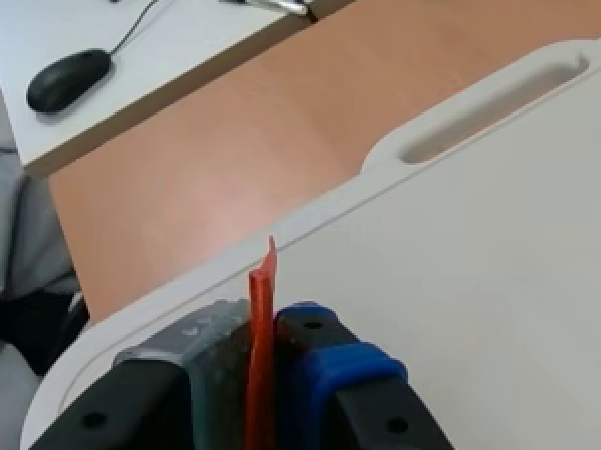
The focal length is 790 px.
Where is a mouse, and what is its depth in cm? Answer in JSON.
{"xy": [59, 87], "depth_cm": 87.0}
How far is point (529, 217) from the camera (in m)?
0.34
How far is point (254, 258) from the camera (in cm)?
37.1
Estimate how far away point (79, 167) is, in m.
0.82
